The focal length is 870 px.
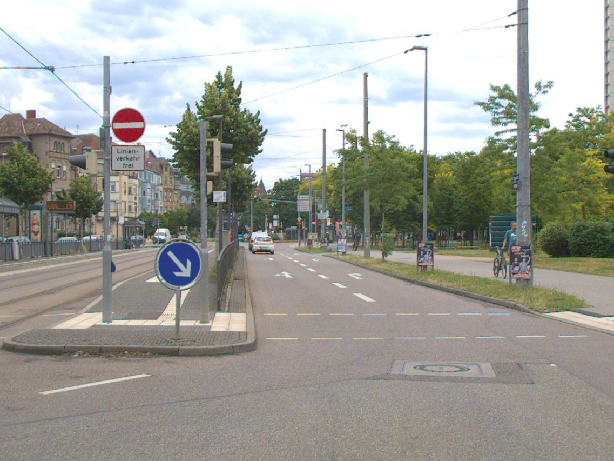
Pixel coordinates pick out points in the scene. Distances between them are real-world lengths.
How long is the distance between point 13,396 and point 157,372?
1.90 metres

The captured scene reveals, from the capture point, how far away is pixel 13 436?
683 cm

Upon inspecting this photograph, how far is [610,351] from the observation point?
11842mm

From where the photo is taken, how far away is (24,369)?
1008 cm

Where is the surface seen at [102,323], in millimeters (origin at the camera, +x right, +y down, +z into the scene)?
(-3511, 1533, 15245)

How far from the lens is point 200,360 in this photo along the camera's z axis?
1167 centimetres

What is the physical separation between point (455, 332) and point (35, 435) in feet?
29.0

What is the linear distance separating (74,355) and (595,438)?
6.90 meters

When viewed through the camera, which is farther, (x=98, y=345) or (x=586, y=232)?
(x=586, y=232)

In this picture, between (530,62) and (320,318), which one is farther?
(530,62)

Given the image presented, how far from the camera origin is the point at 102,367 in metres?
10.3

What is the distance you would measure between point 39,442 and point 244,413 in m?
1.79

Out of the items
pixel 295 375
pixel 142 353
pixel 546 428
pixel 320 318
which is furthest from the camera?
pixel 320 318

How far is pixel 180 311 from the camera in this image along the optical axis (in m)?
17.5

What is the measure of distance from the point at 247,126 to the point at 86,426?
22.3 metres

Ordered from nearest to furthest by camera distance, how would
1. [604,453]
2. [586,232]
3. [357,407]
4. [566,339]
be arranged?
1. [604,453]
2. [357,407]
3. [566,339]
4. [586,232]

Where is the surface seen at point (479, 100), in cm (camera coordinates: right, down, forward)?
(869, -622, 4343)

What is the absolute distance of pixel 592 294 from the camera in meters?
21.0

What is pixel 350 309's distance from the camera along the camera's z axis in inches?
727

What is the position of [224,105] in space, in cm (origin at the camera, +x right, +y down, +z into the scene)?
(-268, -389, 2869)

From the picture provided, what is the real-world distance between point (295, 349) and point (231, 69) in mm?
18701

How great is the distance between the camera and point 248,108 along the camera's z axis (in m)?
28.9

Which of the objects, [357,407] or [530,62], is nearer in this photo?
[357,407]
